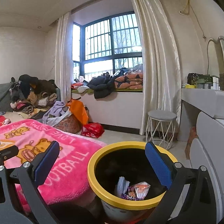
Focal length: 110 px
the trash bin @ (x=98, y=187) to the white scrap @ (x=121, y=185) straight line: 21 centimetres
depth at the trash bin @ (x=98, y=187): 18 centimetres
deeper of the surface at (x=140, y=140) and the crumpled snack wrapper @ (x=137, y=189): the surface at (x=140, y=140)
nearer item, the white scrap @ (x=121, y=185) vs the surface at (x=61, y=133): the white scrap @ (x=121, y=185)
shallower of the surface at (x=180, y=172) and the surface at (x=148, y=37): the surface at (x=180, y=172)
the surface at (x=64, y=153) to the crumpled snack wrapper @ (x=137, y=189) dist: 33 centimetres
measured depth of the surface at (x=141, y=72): 144 centimetres
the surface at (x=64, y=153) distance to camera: 36 centimetres
